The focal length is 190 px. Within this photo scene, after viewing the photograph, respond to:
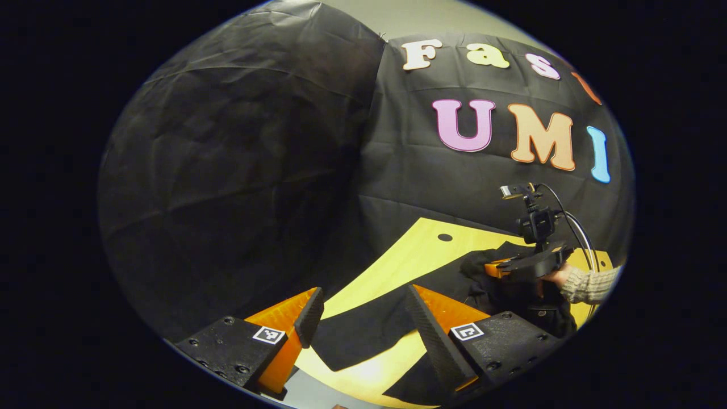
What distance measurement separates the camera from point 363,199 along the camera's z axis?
101.7 cm

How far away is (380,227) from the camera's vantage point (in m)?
1.023

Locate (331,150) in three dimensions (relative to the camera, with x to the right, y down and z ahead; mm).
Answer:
(-123, -248, 666)

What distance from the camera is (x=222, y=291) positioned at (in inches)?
12.63

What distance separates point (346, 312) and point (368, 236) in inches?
31.44

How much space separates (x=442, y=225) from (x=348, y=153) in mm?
541

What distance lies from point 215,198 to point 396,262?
469 millimetres

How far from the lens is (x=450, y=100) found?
2.166 ft

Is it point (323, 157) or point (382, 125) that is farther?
point (382, 125)

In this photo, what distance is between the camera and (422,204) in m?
0.871

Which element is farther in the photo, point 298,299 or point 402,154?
point 402,154

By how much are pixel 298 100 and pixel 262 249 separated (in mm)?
516

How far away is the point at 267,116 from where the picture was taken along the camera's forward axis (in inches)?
14.44

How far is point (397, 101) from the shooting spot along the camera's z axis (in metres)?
0.840

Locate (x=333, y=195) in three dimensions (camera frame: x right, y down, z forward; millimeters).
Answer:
(-125, -52, 735)

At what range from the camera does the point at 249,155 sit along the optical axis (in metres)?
0.357

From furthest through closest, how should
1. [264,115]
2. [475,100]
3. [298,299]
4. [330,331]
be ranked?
[475,100] → [264,115] → [330,331] → [298,299]
